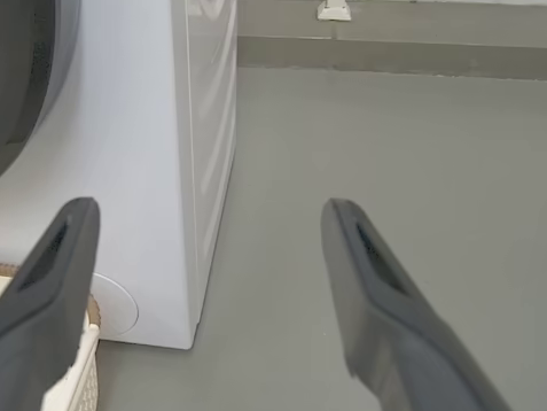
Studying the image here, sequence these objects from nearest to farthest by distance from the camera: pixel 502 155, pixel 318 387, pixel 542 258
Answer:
pixel 318 387 → pixel 542 258 → pixel 502 155

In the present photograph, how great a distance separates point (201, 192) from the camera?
0.607 m

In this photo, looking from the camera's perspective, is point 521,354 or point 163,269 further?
point 521,354

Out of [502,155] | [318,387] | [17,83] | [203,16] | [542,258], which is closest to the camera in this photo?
[17,83]

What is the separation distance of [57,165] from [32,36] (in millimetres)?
158

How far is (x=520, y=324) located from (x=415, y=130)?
0.451 m

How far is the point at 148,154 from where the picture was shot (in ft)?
1.556

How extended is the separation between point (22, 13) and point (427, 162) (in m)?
0.785

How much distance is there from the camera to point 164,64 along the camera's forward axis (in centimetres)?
42.0

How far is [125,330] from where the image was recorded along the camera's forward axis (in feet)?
2.071

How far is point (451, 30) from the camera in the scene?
1282 mm

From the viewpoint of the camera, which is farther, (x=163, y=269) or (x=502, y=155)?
(x=502, y=155)

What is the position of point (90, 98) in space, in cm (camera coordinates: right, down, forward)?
(-15.0, -8.8, 44.2)

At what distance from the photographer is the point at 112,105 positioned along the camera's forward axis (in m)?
0.445

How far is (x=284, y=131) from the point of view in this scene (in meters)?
1.074

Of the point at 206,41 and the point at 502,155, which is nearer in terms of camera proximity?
the point at 206,41

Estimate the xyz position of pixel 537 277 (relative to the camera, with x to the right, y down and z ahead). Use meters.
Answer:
(0.341, 0.092, 0.803)

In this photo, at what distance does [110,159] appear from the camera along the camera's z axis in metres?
0.479

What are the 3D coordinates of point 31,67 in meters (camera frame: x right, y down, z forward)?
(-0.167, -0.096, 0.367)

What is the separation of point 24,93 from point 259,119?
747 mm

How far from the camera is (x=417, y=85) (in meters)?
1.237

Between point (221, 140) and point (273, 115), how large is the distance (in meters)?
0.377

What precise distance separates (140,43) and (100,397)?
1.316ft
